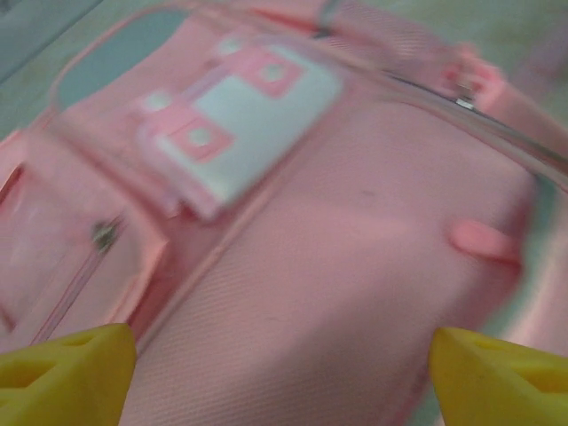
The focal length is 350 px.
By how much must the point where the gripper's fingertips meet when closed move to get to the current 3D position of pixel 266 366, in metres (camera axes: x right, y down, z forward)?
(-0.005, 0.023, 0.039)

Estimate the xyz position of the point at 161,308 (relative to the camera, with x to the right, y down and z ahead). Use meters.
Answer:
(-0.050, 0.040, 0.149)

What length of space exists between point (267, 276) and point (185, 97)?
109 mm

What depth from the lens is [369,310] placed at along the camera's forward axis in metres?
0.137

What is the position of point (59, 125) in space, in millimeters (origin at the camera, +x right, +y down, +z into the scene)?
(-131, -54, 207)

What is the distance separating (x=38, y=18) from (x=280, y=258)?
0.518m

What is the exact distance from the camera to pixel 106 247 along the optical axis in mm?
166

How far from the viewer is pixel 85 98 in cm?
21.0

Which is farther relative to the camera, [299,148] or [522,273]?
[299,148]

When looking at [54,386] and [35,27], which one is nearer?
[54,386]

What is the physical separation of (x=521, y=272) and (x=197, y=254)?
131mm

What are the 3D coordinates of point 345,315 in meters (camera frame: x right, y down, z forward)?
(0.027, 0.039, 0.138)

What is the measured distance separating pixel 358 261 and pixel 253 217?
50mm

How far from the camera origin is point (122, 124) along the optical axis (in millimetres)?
193

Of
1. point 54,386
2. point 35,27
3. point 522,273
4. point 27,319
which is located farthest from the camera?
point 35,27

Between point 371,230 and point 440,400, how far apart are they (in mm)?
74

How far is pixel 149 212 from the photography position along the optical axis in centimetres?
17.0

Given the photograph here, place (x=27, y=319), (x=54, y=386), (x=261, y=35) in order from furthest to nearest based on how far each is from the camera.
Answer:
(x=261, y=35)
(x=27, y=319)
(x=54, y=386)

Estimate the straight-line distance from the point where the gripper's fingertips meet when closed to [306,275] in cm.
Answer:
5.4

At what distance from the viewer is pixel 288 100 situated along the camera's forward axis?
0.589ft

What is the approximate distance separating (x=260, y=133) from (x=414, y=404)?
0.434 feet

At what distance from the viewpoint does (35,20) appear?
45.3 centimetres

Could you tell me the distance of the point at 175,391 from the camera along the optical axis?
0.438 feet

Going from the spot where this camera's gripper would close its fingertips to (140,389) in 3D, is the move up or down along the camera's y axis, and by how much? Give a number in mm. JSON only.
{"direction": "down", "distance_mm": 33}

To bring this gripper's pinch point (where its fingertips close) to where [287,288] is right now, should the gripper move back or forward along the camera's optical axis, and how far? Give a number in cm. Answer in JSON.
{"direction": "forward", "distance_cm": 5.1}

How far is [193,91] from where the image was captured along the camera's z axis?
19.1cm

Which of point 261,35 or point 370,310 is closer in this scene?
point 370,310
